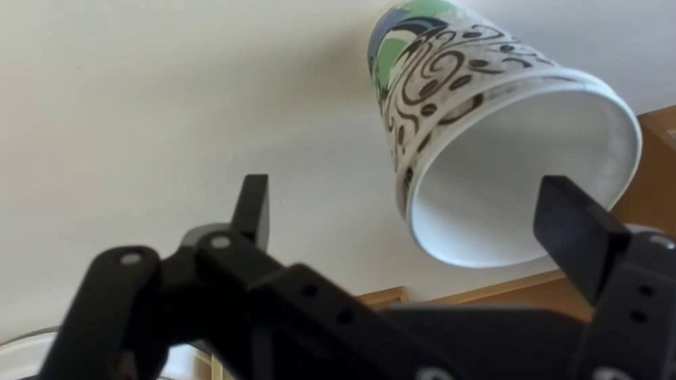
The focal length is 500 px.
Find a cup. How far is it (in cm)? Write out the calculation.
Position in the image: (465, 82)
Edge pixels: (424, 250), (531, 48)
Size in the image = √((531 - 424)² + (250 - 48)²) = 229 px
Real size ≈ 8.3 cm
Distance = focal length · real size / size in the image = 500 · 8.3 / 229 = 18.1 cm
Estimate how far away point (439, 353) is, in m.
0.077
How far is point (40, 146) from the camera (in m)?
0.283
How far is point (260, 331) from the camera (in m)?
0.096
